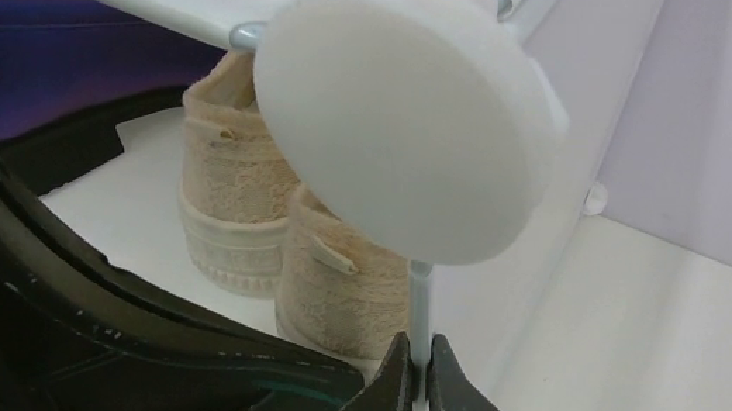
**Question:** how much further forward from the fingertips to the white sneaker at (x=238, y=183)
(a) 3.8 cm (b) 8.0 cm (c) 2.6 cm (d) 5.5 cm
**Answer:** (b)

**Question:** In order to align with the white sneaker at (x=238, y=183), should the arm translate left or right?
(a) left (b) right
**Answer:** (a)

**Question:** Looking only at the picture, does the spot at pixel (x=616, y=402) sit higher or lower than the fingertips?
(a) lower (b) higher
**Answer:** (a)

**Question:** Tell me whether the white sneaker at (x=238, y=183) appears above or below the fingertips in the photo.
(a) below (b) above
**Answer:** (b)

